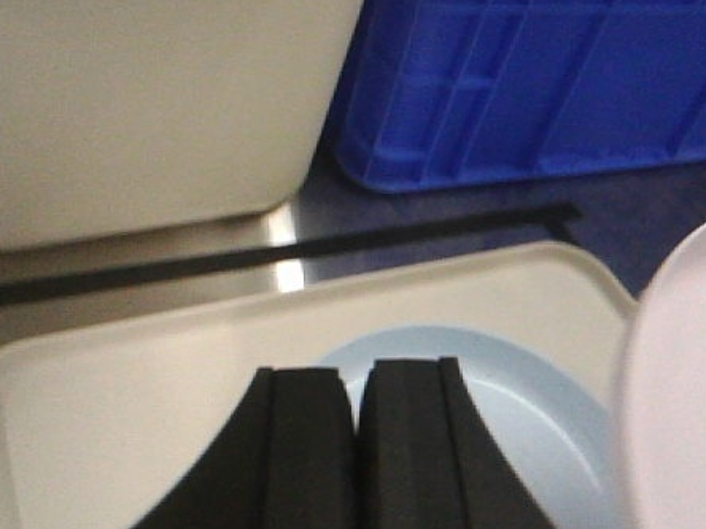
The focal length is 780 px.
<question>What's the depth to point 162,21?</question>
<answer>0.345 m from the camera.</answer>
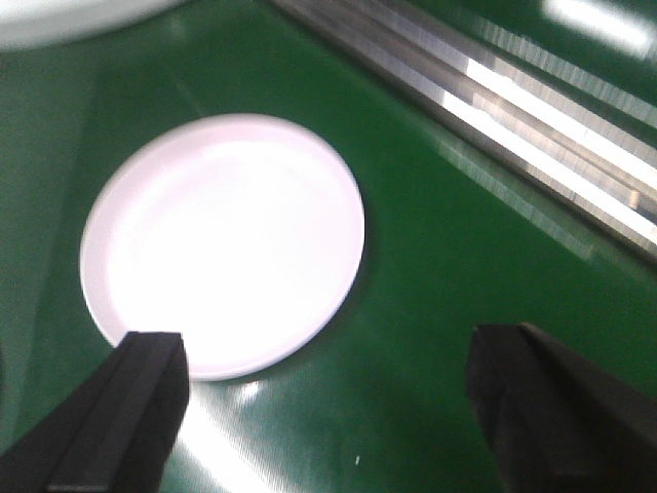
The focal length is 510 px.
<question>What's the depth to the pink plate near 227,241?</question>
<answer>0.345 m from the camera.</answer>
